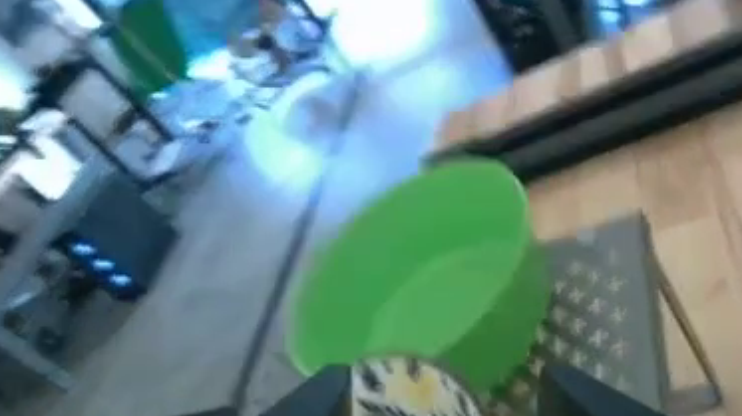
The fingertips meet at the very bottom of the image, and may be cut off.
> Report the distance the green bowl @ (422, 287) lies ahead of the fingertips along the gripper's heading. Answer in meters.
About 0.187 m.
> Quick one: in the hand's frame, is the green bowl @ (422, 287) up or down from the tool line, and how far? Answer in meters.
0.049 m down.
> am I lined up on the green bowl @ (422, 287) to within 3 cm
No.
